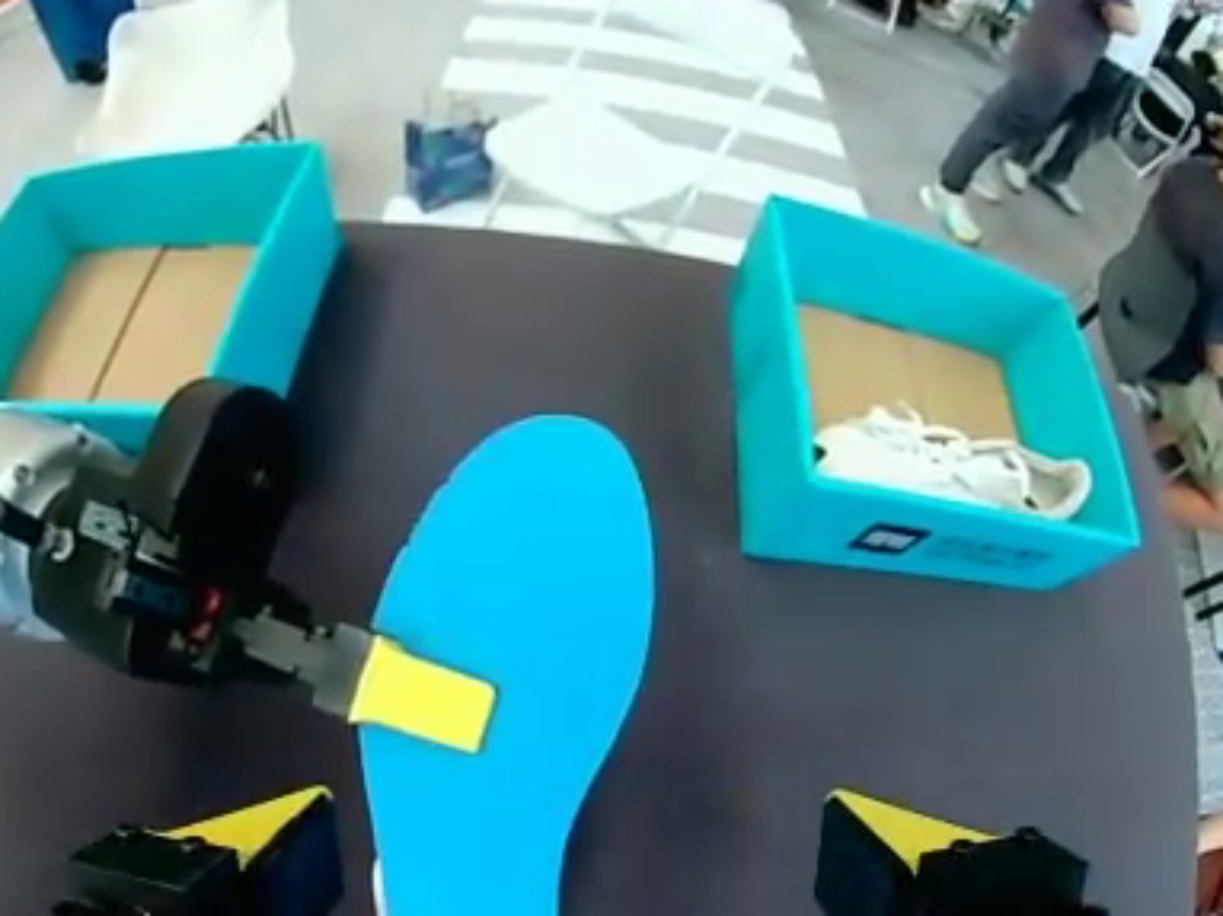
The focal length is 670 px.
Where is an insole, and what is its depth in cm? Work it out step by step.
Location: (502, 729)
Opposite edges: (359, 722), (592, 778)
Apparent size = sqrt((592 - 359)**2 + (778 - 722)**2) = 240 px
Physical size ~ 7.5 cm
Depth = focal length * physical size / apparent size = 670 * 7.5 / 240 = 20.9 cm
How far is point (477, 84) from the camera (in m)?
1.901
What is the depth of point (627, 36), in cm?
216.5
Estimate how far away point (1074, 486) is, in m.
0.499
